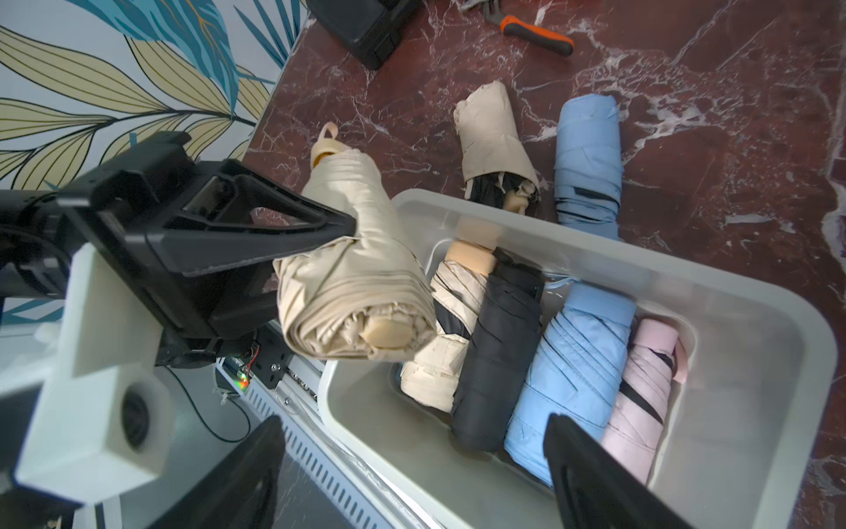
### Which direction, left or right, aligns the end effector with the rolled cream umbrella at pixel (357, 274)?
Hmm, left.

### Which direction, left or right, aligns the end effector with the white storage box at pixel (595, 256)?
Hmm, right.

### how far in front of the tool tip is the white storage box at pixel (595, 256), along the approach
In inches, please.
Around 5.0 in forward.

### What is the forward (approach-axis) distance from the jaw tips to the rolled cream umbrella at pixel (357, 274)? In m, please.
The rolled cream umbrella at pixel (357, 274) is 0.046 m ahead.

